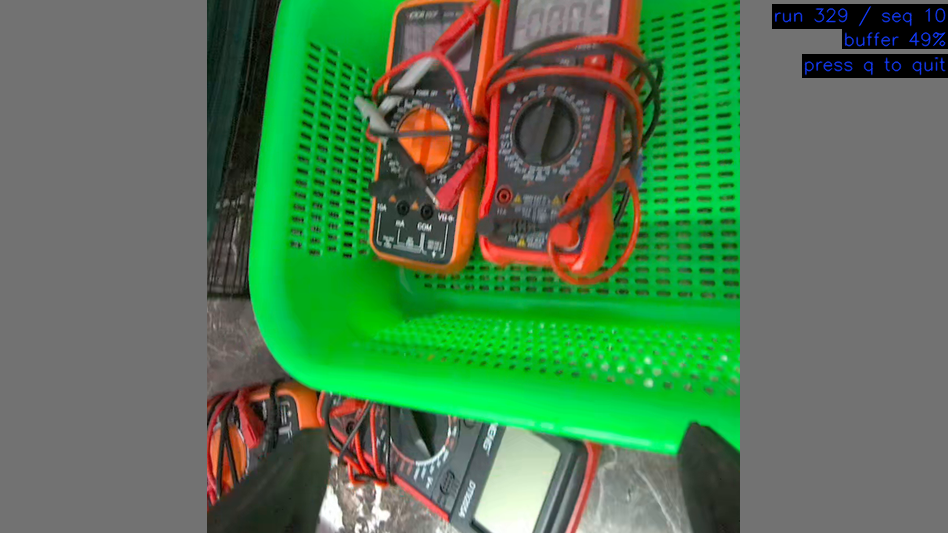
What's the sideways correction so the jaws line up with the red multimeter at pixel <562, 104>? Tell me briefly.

Looks like 0.031 meters right.

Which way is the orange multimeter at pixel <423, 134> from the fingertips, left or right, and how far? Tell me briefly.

Close to 0.051 meters left.

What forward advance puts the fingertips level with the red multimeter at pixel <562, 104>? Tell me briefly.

It's 0.148 meters.

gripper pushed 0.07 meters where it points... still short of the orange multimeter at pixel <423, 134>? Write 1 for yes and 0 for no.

1

